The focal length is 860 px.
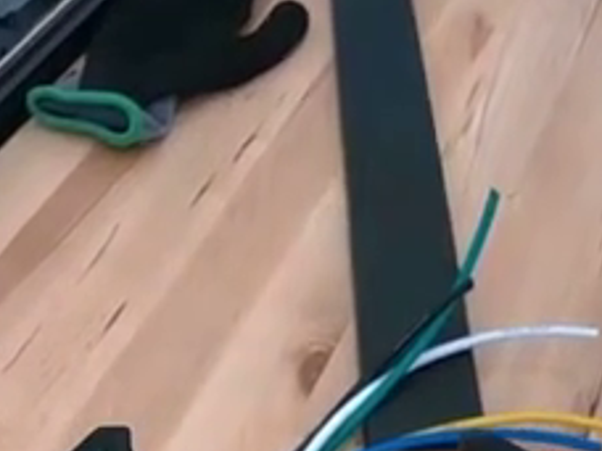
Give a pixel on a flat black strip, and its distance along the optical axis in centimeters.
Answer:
[397,141], 49.0 centimeters

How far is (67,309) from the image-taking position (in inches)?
16.16

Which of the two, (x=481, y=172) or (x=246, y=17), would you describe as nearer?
(x=481, y=172)

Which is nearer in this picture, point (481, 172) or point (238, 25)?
point (481, 172)

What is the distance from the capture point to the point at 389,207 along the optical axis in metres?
0.456

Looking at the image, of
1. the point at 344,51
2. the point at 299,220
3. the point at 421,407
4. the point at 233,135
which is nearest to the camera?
the point at 421,407

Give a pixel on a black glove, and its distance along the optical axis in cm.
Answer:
(186, 17), 54.7 cm

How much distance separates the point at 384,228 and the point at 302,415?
116mm

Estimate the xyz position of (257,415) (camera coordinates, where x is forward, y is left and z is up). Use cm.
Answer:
(37.4, 2.0, -8.5)

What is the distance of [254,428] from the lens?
370 millimetres

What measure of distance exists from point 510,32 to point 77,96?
0.272 metres

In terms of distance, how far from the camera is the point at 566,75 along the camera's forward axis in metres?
0.538

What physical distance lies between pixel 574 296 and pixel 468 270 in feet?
0.170

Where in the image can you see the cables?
[500, 420]

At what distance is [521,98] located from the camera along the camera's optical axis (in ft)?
1.713

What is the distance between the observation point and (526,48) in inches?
21.84

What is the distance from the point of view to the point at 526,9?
0.582 metres

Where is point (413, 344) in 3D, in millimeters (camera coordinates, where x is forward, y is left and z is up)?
(387, -50, -54)

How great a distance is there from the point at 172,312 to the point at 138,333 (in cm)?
2.0

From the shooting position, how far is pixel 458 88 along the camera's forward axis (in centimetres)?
52.9
